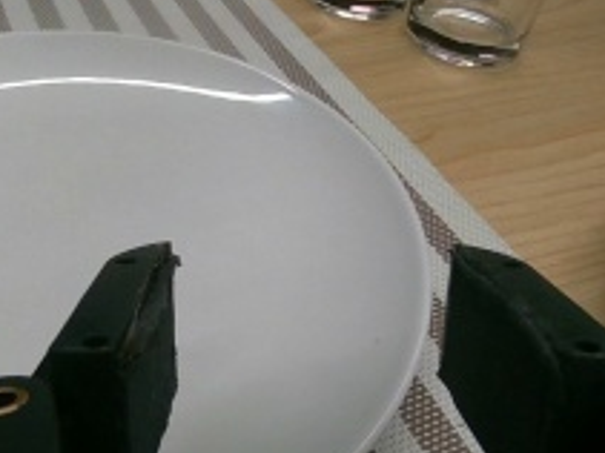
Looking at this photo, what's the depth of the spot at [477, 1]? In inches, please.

13.7 inches

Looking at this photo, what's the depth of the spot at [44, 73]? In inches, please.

10.4 inches

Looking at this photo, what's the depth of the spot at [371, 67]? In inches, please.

13.8 inches

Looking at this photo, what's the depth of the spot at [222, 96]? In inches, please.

10.7 inches

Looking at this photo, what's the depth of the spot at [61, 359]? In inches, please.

2.8 inches

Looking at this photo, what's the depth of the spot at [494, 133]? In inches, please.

12.7 inches

